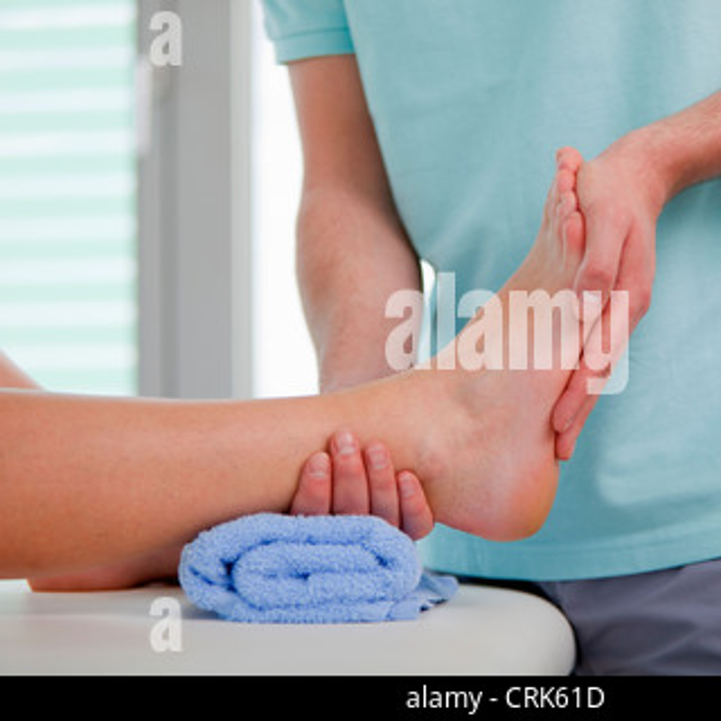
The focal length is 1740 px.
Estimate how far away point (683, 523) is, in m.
1.119
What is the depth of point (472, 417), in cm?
111.4
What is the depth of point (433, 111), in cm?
122.7
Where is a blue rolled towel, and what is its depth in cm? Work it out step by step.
Location: (309, 571)
Endpoints: (181, 566), (456, 582)
Size in the image = sqrt((456 - 181)^2 + (582 - 566)^2) = 275 px
Physical size ≈ 16.0 cm
Distance from the camera = focal length * physical size / size in the image = 1740 * 16.0 / 275 = 101.2 cm
